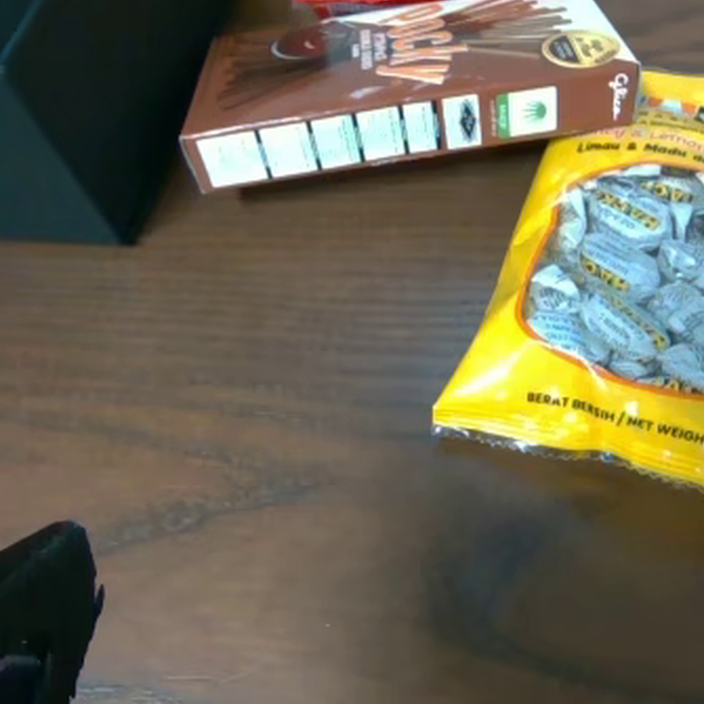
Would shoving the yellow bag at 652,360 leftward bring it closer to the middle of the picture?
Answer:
yes
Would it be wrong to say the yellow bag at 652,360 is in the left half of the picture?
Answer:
yes
